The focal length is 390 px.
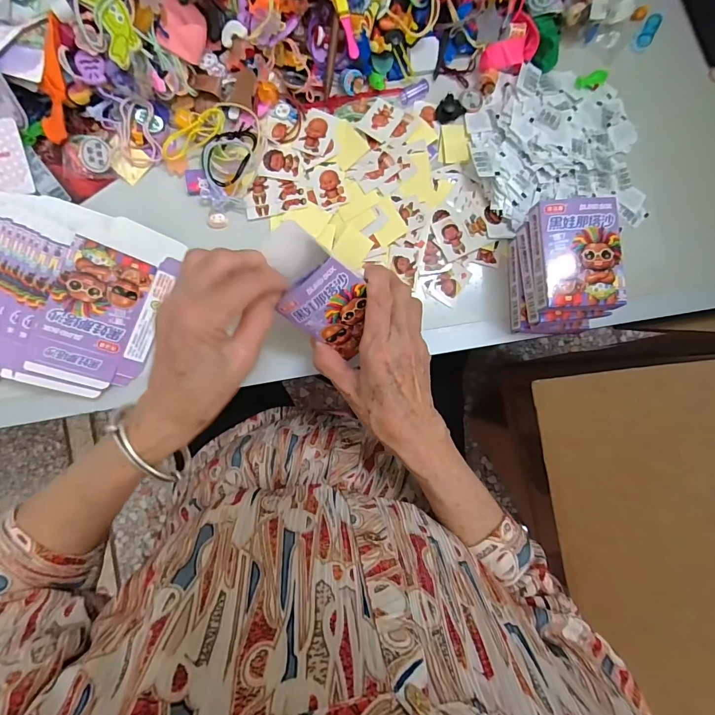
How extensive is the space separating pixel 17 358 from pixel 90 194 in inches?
6.51

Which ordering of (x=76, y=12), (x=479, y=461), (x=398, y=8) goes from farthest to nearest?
(x=479, y=461) → (x=398, y=8) → (x=76, y=12)

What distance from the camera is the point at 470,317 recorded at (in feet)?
1.263

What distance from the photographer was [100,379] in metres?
0.348

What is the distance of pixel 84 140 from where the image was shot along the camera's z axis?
361mm

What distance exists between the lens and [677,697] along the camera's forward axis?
330 mm

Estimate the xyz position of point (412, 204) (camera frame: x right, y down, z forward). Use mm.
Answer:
(52, -144, 367)

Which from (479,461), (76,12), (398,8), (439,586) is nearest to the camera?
(439,586)

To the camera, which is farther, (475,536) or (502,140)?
(502,140)

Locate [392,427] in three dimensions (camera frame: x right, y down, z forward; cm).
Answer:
(2.7, 5.3, 29.7)

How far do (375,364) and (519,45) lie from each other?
34.7 cm

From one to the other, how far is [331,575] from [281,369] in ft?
0.642

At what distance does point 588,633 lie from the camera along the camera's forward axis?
296 millimetres

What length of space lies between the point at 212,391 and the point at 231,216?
206 millimetres

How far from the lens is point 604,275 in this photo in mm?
323

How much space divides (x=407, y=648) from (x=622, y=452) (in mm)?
269

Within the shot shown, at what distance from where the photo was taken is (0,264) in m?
0.326

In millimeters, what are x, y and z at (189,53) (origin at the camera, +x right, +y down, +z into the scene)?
(-149, -270, 348)

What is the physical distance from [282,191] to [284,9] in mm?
157

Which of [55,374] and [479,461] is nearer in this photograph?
[55,374]

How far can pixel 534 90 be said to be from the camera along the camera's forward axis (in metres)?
0.386

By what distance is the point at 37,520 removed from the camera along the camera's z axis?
0.248m

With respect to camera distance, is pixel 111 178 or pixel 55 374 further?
pixel 111 178
